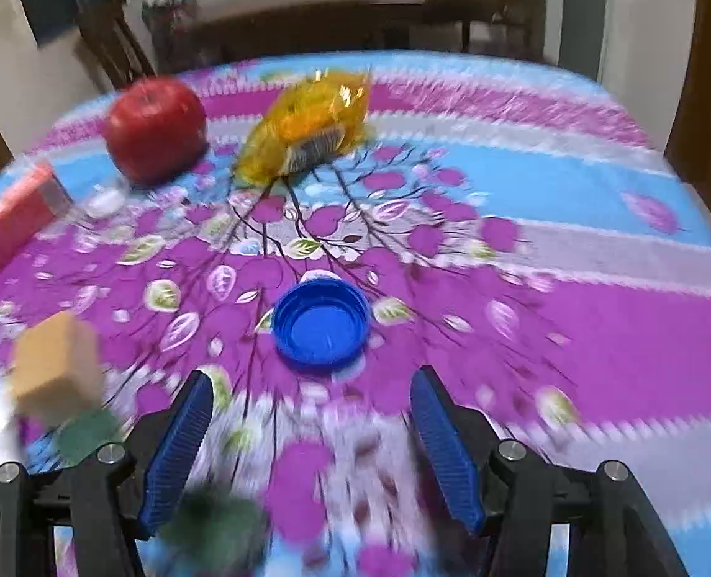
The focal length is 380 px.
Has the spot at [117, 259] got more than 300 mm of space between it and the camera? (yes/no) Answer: no
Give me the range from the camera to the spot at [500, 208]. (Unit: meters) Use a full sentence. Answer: The distance between the lens and the spot at [500, 208] is 0.198 m.
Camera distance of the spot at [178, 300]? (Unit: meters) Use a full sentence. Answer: In camera coordinates, the spot at [178, 300] has a depth of 0.169 m.
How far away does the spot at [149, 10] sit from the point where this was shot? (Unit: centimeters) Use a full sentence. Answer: The spot at [149, 10] sits 132.9 cm from the camera.
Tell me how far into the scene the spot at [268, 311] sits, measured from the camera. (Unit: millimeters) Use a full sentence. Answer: Looking through the camera, the spot at [268, 311] is about 161 mm away.
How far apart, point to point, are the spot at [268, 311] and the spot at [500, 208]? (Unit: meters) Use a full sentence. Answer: Measured in 3D, the distance from the spot at [268, 311] to the spot at [500, 208] is 0.135 m.
